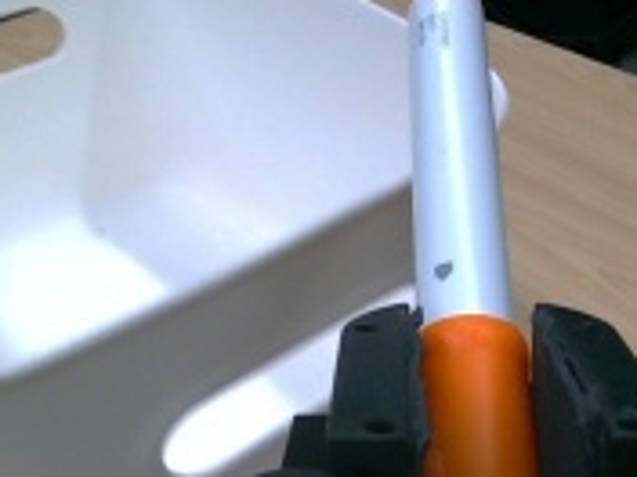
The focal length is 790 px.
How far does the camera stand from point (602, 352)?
0.274 ft

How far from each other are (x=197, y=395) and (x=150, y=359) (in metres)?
0.019

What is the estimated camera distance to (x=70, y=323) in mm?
368

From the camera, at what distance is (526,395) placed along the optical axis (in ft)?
0.310

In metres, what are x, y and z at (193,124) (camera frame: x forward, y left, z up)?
(0.408, 0.060, 0.056)

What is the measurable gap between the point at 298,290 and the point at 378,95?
0.389ft

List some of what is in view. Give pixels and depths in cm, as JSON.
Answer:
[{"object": "orange marker", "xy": [465, 355], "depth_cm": 9.7}]

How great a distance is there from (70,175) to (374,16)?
0.703 ft

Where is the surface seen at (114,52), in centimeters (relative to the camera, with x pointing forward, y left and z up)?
(39.8, 9.5, 8.8)

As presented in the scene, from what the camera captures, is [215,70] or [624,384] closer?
[624,384]

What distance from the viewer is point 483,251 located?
112 mm

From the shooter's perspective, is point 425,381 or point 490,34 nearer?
point 425,381

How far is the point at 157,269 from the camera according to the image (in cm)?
39.1

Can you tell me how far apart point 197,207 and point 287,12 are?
0.143 meters

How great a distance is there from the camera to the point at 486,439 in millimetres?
88

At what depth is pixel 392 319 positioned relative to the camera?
9.8cm

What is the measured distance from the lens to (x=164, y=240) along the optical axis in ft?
1.333

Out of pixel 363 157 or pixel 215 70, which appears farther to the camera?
pixel 215 70
